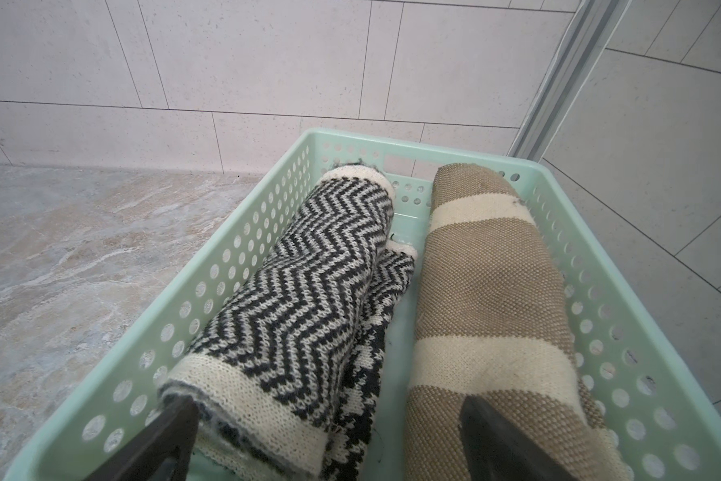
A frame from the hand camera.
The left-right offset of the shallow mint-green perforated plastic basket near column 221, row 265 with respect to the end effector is 7 cm left.
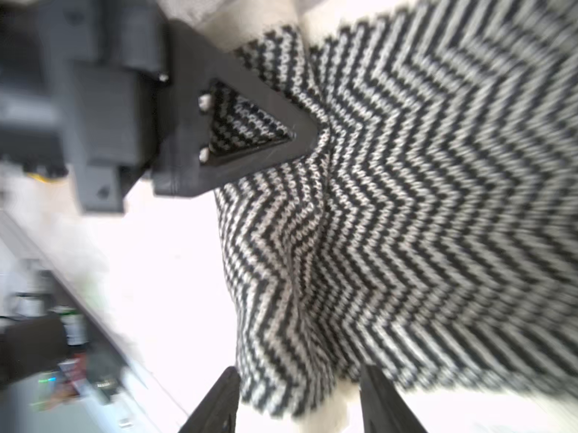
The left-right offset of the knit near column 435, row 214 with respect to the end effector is 7 cm right.
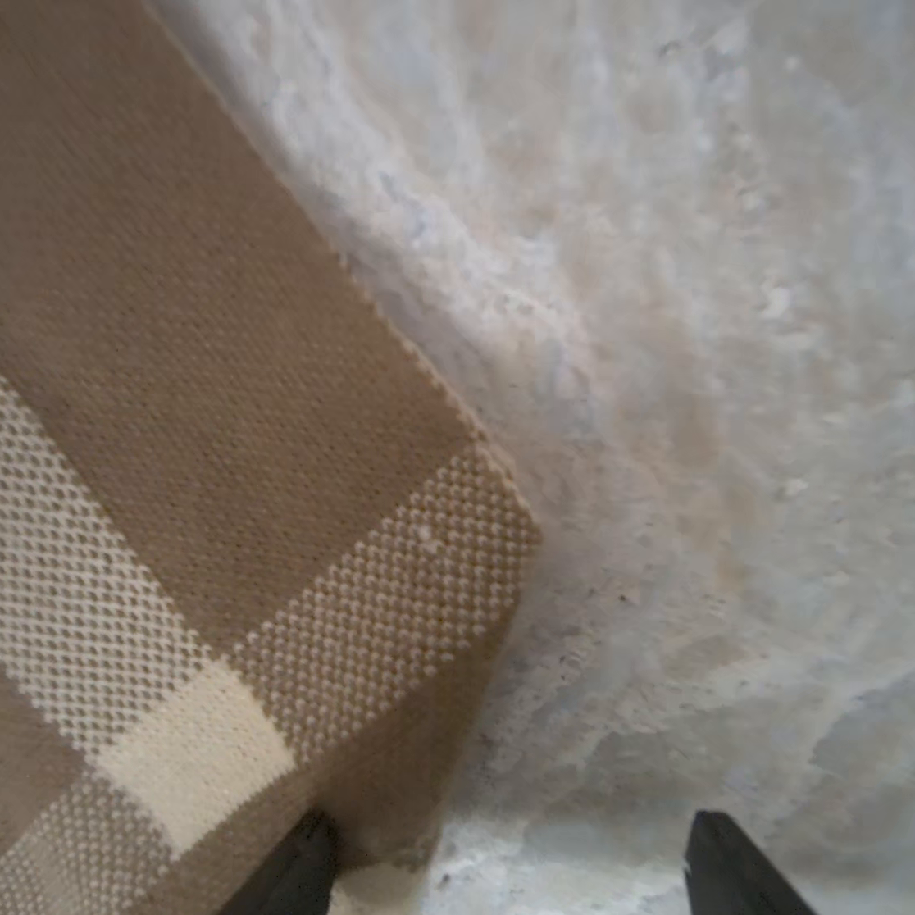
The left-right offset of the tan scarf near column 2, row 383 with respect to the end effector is 8 cm left.
